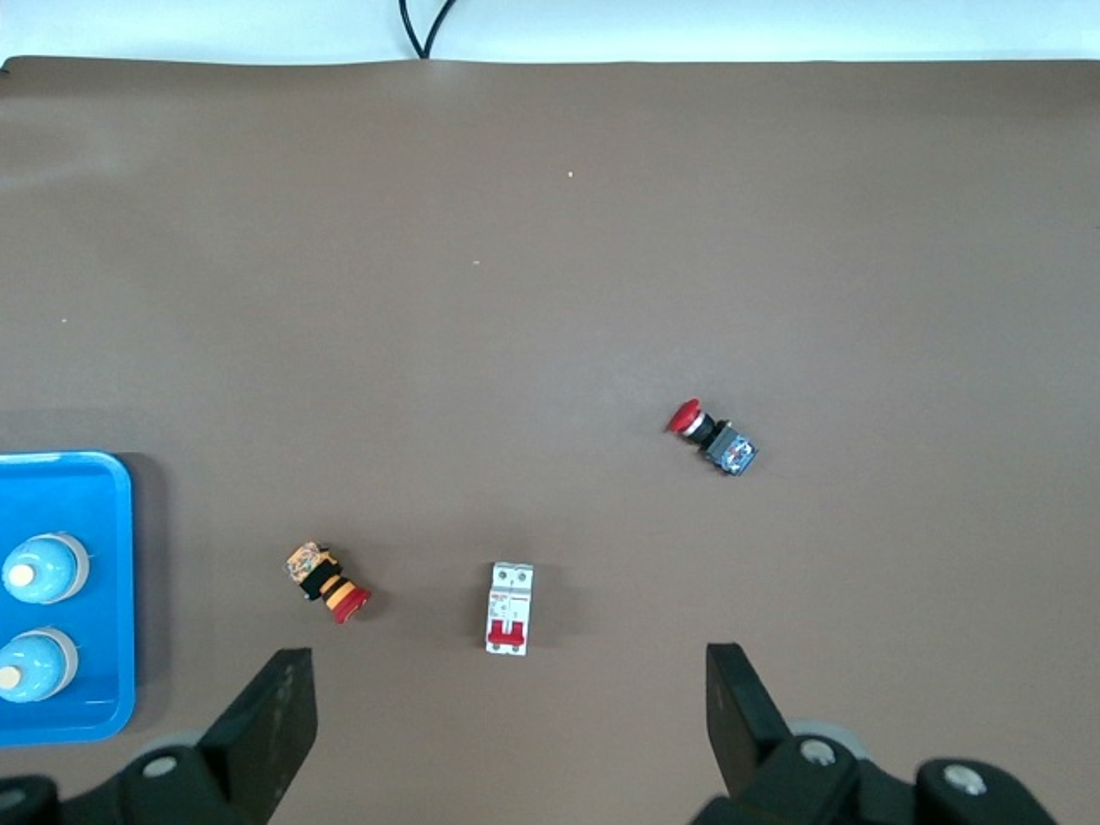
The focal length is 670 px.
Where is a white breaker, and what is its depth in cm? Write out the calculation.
Pixel: (509, 593)
Endpoints: (506, 654), (512, 563)
Size in the image = √((512 − 506)² + (654 − 563)²) = 91 px
True size ≈ 7.7 cm
Distance from the camera = focal length × true size ÷ size in the image = 670 × 7.7 ÷ 91 = 56.7 cm
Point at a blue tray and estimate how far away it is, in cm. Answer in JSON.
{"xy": [74, 494], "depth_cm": 63.1}
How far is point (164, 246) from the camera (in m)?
0.645
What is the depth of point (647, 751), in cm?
63.2
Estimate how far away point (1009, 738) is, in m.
0.636
